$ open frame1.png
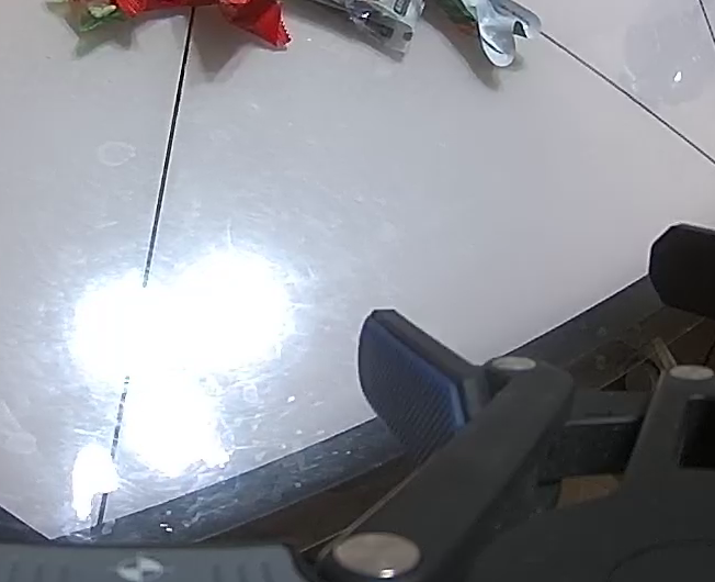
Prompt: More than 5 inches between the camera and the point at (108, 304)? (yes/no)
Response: Yes

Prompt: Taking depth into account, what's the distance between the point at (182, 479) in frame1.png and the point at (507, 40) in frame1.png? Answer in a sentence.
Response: I'd say 11.6 inches.

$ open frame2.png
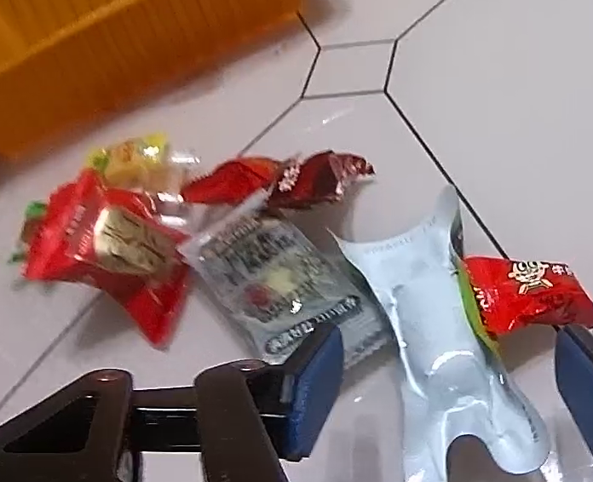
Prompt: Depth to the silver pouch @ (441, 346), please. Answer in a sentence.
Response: Its depth is about 7.0 inches.

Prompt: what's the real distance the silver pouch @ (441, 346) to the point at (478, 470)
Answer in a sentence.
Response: It comes to 1.7 inches.

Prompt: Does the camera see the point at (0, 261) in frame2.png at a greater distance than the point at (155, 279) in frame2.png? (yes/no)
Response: Yes

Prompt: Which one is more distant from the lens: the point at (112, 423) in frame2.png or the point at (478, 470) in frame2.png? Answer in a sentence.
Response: My answer is the point at (478, 470) in frame2.png.

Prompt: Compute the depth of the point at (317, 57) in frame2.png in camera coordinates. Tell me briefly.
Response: Around 13.7 inches.

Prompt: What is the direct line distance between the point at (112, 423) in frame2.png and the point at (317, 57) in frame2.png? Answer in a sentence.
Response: It's about 11.7 inches.

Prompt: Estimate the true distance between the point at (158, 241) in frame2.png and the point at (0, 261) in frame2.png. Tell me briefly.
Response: 5.2 inches or so.

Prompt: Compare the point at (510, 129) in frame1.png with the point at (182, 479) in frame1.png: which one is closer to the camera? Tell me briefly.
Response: The point at (182, 479) in frame1.png.

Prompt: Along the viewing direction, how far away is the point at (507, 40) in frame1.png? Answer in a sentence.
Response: Its depth is about 17.7 inches.

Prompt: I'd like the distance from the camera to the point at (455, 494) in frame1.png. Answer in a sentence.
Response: The depth is 3.1 inches.

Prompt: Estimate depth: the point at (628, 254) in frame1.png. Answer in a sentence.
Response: The point at (628, 254) in frame1.png sits about 17.5 inches away.

